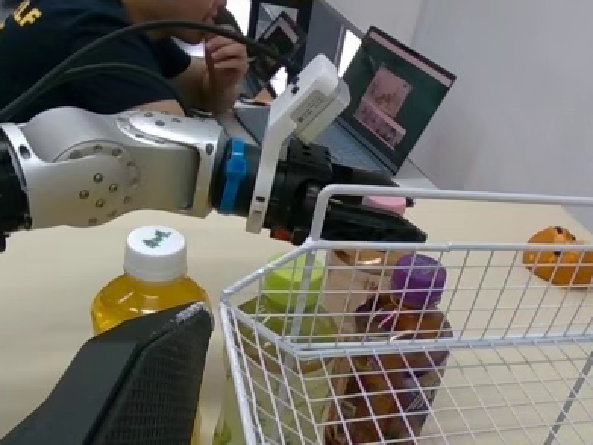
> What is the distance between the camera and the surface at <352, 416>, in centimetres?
Looks like 33.2 cm.
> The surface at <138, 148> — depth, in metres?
The depth is 0.346 m.
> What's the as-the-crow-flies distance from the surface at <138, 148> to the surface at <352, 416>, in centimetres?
It's about 19.3 cm.
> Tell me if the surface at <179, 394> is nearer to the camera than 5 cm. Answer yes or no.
No
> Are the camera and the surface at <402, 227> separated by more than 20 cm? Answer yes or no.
Yes
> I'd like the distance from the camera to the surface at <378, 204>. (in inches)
Estimated at 15.4 in.
